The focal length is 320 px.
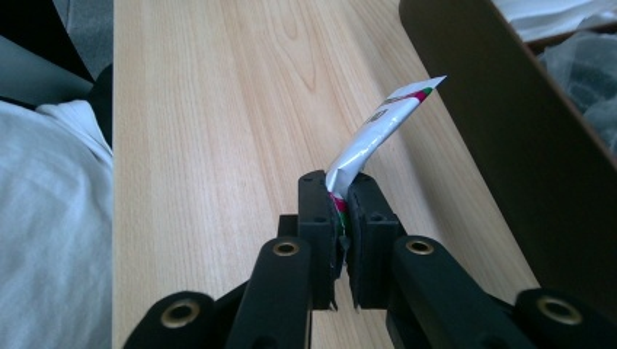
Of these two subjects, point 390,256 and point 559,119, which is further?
point 559,119

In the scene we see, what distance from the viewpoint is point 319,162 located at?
0.172 m

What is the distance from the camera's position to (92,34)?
3.580ft

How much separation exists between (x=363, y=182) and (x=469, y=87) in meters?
0.094

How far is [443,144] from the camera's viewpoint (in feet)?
0.559

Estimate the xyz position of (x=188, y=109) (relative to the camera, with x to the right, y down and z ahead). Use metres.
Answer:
(-0.075, -0.040, 0.197)

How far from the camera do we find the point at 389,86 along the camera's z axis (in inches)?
7.54

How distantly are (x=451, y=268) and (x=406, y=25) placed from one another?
18.9cm

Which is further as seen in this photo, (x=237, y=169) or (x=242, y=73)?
(x=242, y=73)

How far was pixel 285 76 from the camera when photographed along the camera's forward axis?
7.96 inches

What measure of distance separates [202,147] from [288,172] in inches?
2.12

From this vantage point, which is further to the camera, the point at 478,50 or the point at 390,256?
the point at 478,50

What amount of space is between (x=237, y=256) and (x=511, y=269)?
0.409 ft

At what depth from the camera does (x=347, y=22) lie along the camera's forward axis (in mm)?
219

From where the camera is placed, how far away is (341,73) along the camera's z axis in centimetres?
19.9

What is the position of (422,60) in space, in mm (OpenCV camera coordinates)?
(71, -70, 195)

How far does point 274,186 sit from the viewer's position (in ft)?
0.551
